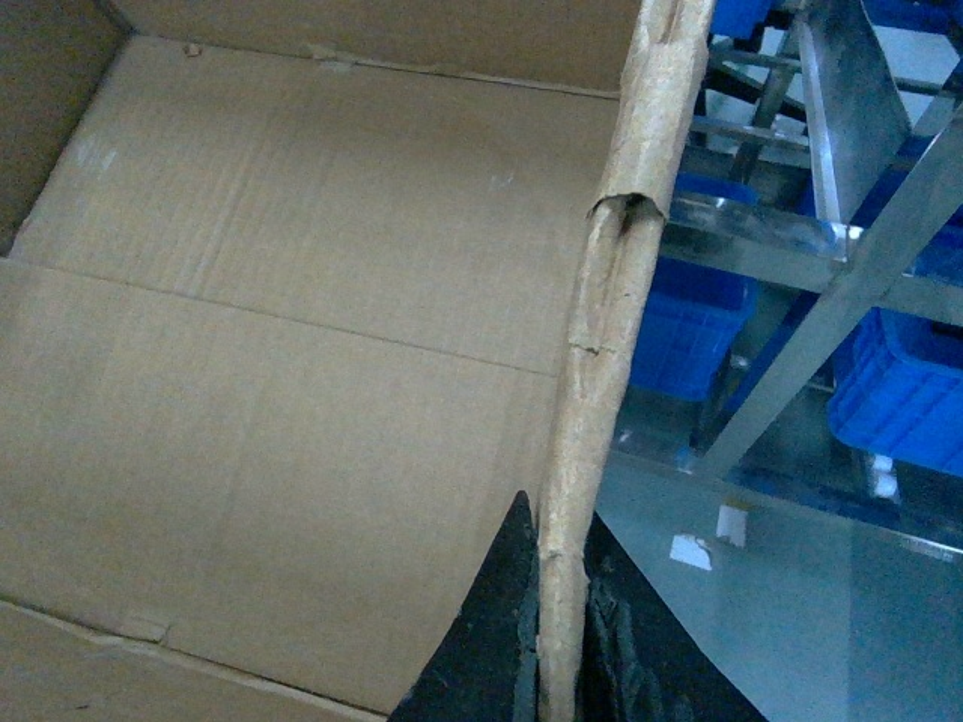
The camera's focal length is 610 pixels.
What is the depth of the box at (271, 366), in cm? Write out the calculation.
Real size ~ 29.6 cm
Opposite edges: (211, 663), (333, 63)
Apparent size = sqrt((333 - 211)**2 + (663 - 63)**2) = 612 px
Depth = focal length * real size / apparent size = 610 * 29.6 / 612 = 29.5 cm
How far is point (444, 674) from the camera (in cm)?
6.3
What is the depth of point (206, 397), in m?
0.273
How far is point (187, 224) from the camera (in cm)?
30.2
